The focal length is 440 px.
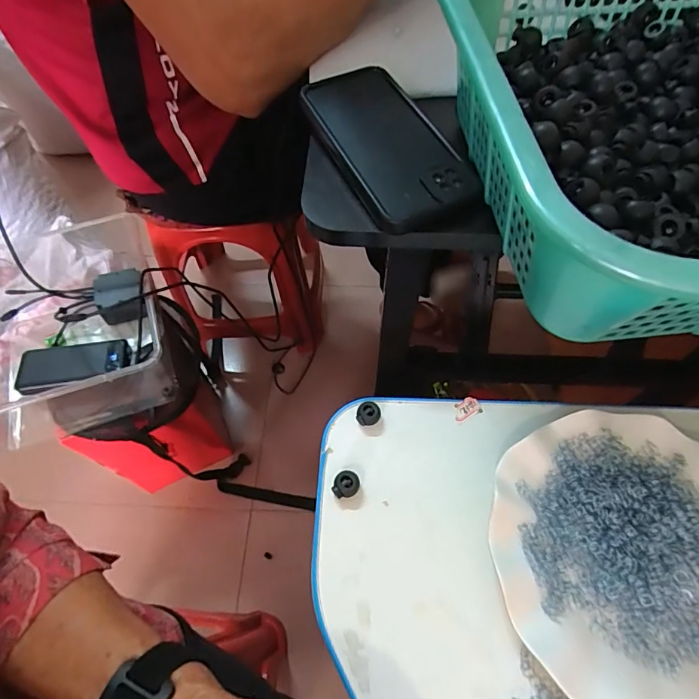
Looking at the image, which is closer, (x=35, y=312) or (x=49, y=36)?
(x=49, y=36)

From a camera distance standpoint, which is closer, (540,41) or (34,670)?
(34,670)

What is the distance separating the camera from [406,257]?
15.19 inches

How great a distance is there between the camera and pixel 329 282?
4.206 ft

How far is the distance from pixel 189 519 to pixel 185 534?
0.029 meters

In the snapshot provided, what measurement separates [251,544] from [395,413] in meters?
0.696

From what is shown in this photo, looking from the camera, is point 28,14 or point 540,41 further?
point 28,14

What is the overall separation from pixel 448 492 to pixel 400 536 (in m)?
0.046

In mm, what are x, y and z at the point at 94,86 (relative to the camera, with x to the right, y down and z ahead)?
(-314, -323, 544)

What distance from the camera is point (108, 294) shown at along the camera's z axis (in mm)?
745

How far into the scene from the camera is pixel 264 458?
98.3 cm

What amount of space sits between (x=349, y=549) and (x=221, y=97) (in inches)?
15.26

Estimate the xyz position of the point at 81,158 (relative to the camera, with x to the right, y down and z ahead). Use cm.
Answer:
(-90.6, -64.6, 149.4)

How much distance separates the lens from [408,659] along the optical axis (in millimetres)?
263

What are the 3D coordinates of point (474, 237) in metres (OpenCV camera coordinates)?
(0.087, -0.078, 0.307)

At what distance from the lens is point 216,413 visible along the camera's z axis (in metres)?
1.122

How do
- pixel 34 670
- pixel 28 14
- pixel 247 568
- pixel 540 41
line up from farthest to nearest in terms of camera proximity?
pixel 247 568
pixel 28 14
pixel 540 41
pixel 34 670

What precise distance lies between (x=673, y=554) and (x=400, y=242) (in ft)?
0.859

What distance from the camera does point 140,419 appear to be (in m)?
0.697

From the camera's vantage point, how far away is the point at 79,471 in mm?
902

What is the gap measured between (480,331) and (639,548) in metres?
0.267

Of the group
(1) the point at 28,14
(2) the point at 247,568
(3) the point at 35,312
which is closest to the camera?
(1) the point at 28,14

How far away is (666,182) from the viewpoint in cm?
25.6
